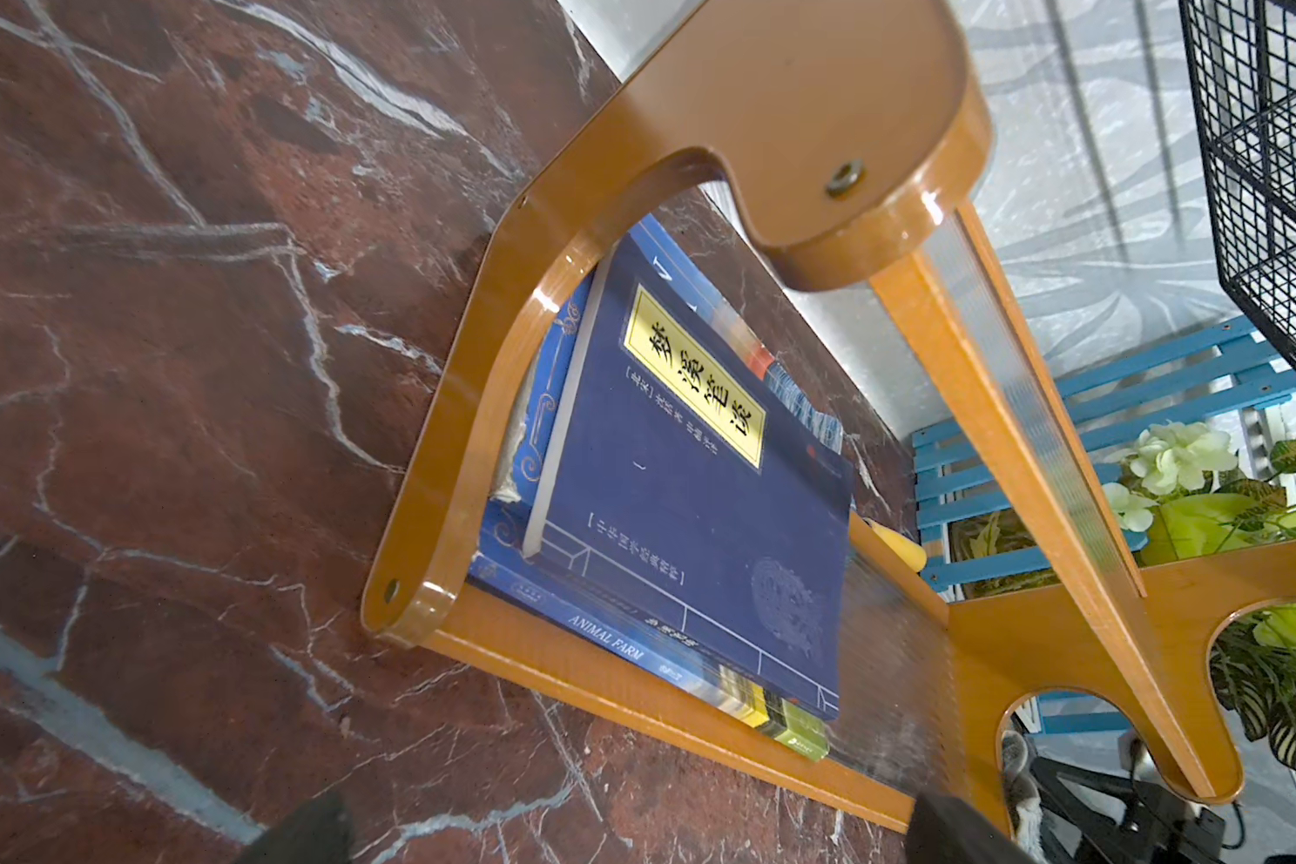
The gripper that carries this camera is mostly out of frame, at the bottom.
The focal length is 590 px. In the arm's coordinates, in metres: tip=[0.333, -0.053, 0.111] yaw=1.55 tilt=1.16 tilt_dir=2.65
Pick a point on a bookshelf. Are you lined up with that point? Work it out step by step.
Bookshelf: at (854, 183)
Spot straight below the gripper: (357, 827)
Error right in the image: about -0.008 m, ignoring height (the point only appears right of the landing spot because of the viewpoint)
Error up in the image: about 0.086 m
Image right, in the arm's axes = (cos(yaw), sin(yaw)) = (cos(1.55), sin(1.55)) = (0.021, 1.000)
Image up, in the arm's axes = (-sin(yaw), cos(yaw)) = (-1.000, 0.021)
Move = error right * image right + error up * image up = -0.008 * (0.021, 1.000) + 0.086 * (-1.000, 0.021) = (-0.086, -0.006) m
New position = tip + move = (0.333, -0.053) + (-0.086, -0.006) = (0.247, -0.059) m
Length of the move = sqrt((-0.086)^2 + (-0.006)^2) = 0.086 m
Lined up (within 0.02 m)? 0.086 >= 0.02, so no
